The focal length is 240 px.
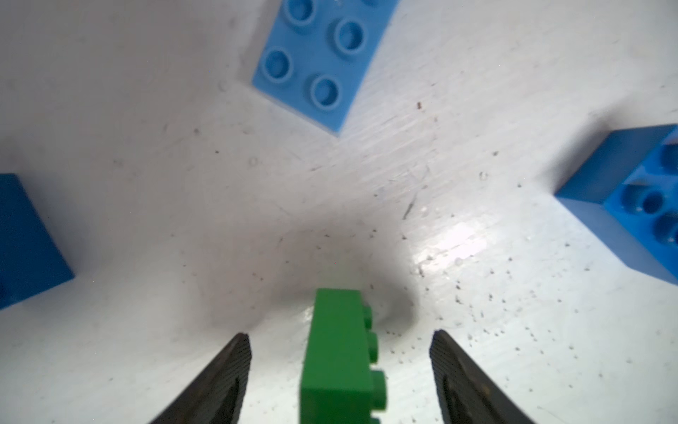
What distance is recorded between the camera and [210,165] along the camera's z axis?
98 mm

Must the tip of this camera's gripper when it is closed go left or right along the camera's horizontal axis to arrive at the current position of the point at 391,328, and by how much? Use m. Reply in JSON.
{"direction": "right", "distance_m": 0.024}

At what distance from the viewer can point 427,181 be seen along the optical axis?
9.6 centimetres

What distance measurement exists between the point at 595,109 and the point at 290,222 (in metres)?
0.12

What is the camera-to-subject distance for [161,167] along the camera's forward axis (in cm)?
9.8

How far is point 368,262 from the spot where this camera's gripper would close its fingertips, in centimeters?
3.2

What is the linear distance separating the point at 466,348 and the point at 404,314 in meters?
0.03

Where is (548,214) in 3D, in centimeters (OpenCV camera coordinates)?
(8.7, 0.3, 9.7)

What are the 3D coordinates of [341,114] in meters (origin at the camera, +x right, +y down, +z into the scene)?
(0.001, -0.028, 0.077)

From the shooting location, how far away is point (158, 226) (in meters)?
0.10

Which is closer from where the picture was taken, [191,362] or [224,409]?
[224,409]

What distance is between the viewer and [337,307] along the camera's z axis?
0.304ft

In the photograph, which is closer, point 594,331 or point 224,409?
point 224,409

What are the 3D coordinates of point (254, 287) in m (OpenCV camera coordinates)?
(-0.037, 0.034, 0.107)

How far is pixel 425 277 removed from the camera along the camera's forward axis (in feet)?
0.34

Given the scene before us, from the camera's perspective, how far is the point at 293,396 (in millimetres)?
117

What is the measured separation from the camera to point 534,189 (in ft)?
0.31

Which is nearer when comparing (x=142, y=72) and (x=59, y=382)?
(x=142, y=72)

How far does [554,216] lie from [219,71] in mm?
145

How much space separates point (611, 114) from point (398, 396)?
14.2 cm

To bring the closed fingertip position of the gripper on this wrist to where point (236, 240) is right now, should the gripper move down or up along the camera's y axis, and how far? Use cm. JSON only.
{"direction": "up", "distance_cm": 3.7}

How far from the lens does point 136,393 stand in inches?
4.64

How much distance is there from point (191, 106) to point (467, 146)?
0.11m

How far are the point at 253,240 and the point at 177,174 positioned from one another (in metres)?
0.04

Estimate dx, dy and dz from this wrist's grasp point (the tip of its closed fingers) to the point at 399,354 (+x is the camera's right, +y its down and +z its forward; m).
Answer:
(0.029, 0.014, 0.016)
